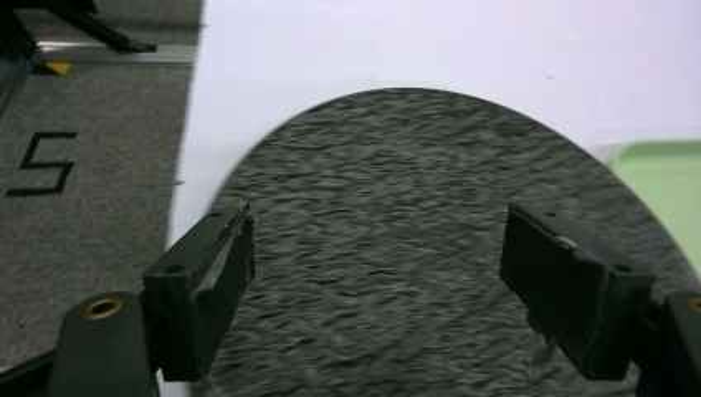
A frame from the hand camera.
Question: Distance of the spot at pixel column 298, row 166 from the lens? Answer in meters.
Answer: 0.172 meters.

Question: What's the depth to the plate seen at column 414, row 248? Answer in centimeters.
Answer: 16.3 centimeters.

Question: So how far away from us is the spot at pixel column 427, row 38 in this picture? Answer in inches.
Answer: 10.5 inches.

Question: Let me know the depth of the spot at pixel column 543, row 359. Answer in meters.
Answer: 0.146 meters.

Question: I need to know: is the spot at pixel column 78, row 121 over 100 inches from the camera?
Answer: No.

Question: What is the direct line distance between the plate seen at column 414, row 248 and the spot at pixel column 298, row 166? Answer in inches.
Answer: 2.6 inches.

